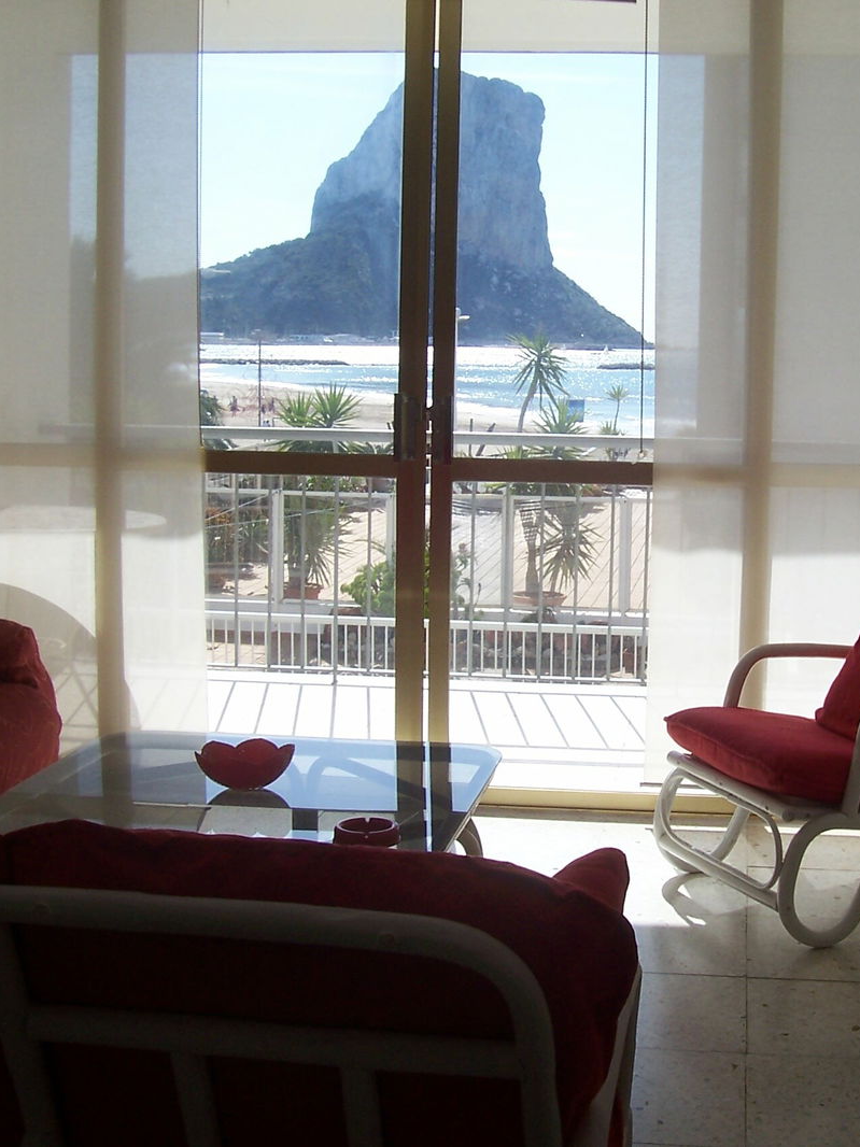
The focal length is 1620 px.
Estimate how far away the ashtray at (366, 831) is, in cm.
296.0
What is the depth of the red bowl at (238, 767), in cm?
329.4
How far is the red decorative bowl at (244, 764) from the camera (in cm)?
329.4
